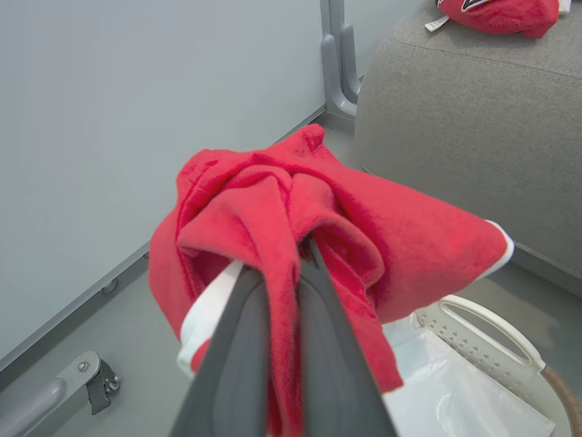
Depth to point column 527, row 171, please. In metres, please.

0.339

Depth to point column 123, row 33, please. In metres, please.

0.363

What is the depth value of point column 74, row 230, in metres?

0.441

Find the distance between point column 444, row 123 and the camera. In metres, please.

0.375

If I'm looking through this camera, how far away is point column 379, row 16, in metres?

0.753

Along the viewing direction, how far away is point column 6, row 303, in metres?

0.412

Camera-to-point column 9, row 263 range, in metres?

0.389

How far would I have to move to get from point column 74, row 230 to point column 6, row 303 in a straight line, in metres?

0.147

